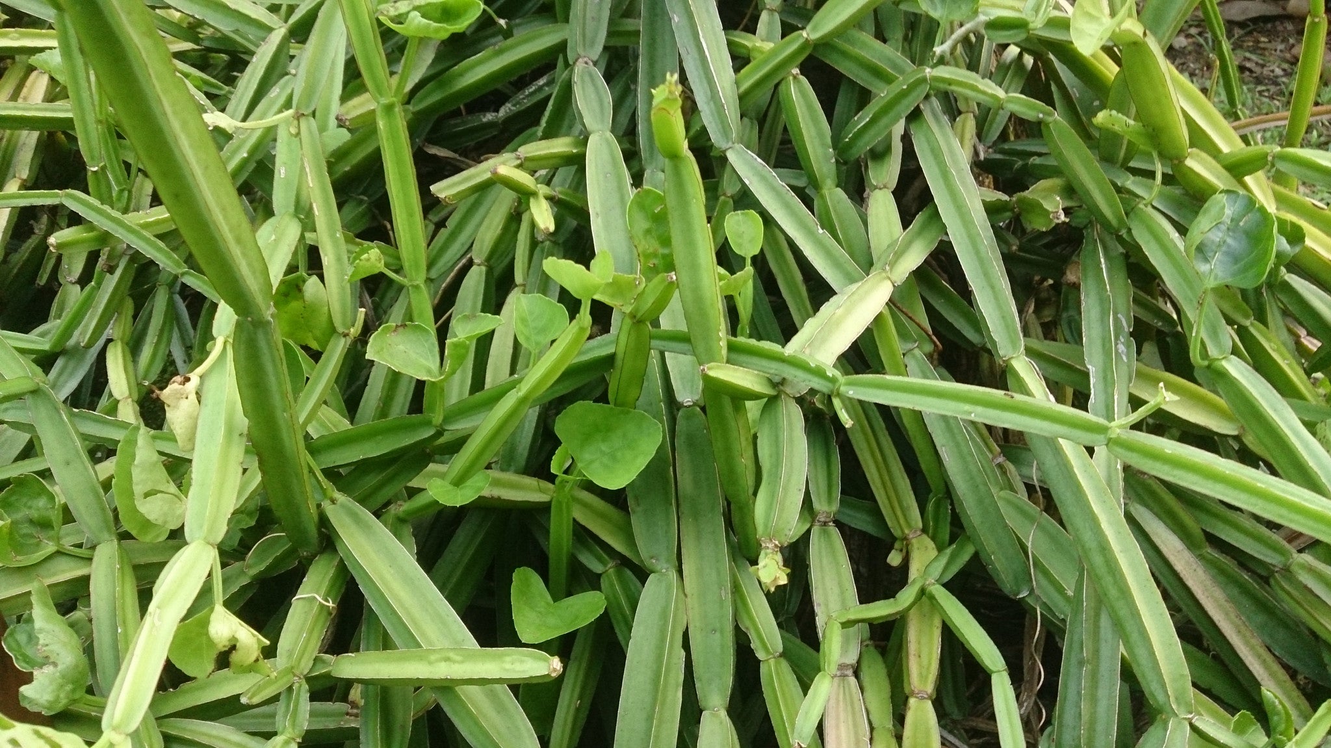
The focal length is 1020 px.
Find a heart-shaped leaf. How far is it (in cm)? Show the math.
Location: (145, 489)
Edges: (129, 429), (158, 539)
Span in the image = √((158 - 129)² + (539 - 429)²) = 114 px
Real span ≈ 5.2 cm
Depth = focal length × real span / span in the image = 1020 × 5.2 / 114 = 46.5 cm
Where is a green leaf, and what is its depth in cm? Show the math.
Location: (129, 492)
Edges: (121, 437), (143, 541)
Span in the image = √((143 - 121)² + (541 - 437)²) = 106 px
Real span ≈ 4.8 cm
Depth = focal length × real span / span in the image = 1020 × 4.8 / 106 = 46.2 cm
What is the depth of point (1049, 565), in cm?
55.5
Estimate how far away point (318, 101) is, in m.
0.649
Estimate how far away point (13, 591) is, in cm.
51.0
